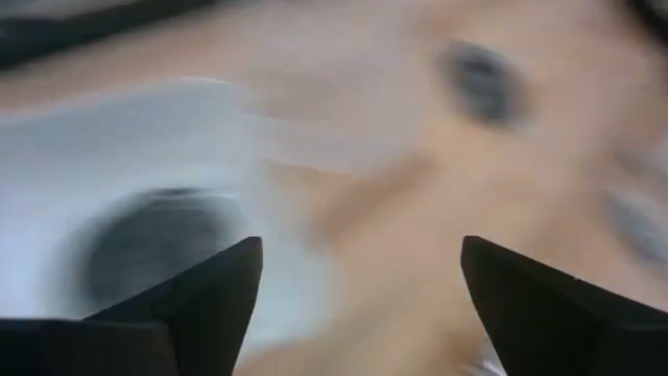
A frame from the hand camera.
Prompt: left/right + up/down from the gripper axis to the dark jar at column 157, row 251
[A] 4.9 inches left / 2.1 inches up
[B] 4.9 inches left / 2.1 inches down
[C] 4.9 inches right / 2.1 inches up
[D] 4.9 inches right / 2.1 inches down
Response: B

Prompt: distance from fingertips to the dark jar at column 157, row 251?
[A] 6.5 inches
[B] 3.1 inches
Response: A

